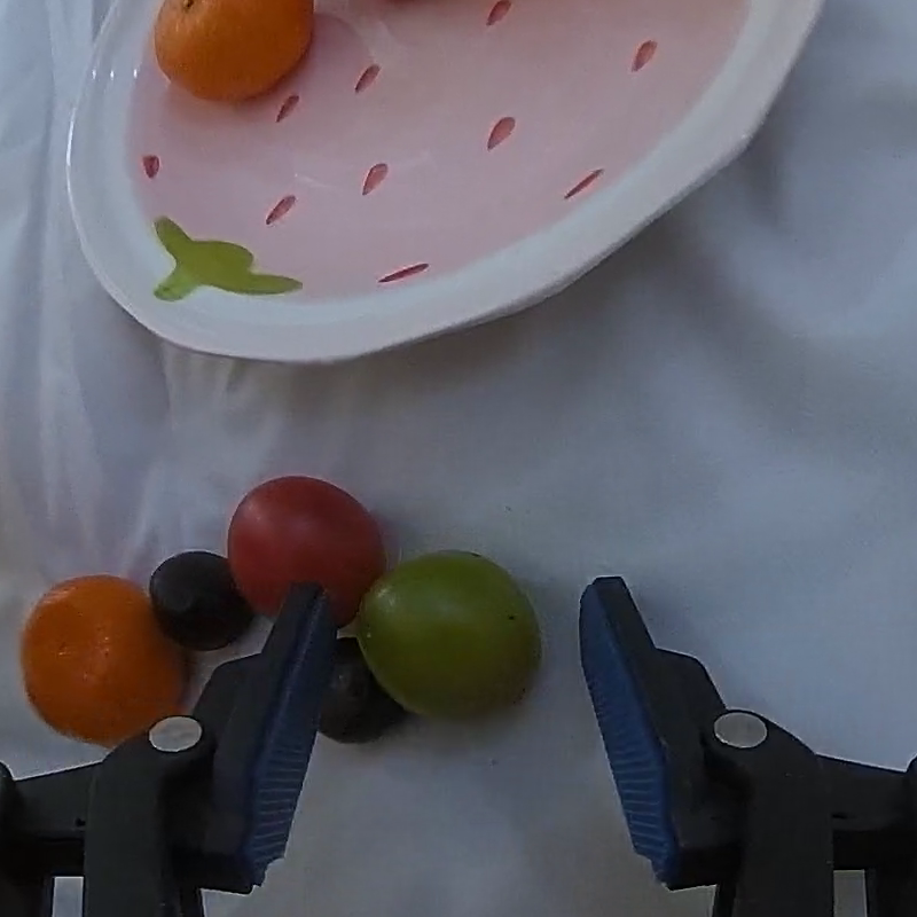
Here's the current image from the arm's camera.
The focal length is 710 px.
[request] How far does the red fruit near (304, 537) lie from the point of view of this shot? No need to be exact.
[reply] 13 centimeters
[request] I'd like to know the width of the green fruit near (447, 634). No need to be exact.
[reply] 3 centimeters
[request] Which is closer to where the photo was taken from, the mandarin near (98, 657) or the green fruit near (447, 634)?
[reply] The green fruit
